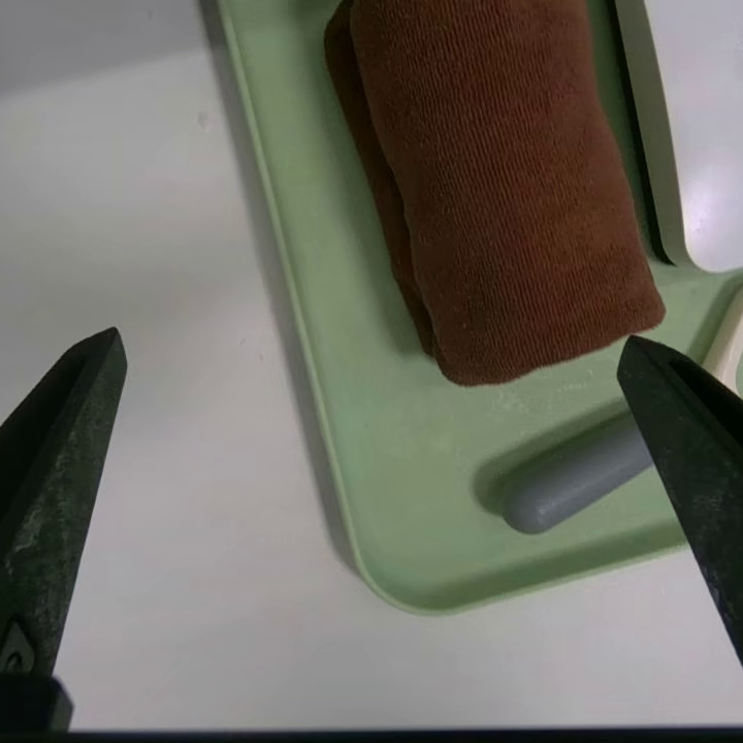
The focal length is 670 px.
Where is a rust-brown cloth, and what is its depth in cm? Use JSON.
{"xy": [460, 73], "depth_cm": 19.0}
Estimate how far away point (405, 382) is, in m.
0.26
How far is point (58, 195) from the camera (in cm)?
24.1
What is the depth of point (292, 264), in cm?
24.8
